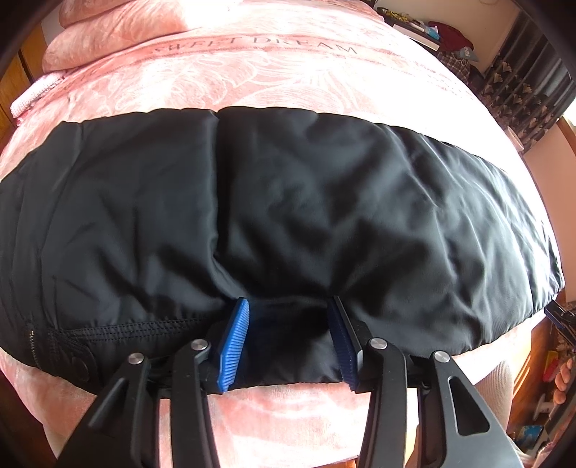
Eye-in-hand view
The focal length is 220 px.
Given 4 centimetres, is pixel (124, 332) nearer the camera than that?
no
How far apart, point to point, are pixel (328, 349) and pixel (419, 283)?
Around 6.8 centimetres.
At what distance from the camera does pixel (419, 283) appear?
About 11.6 centimetres.
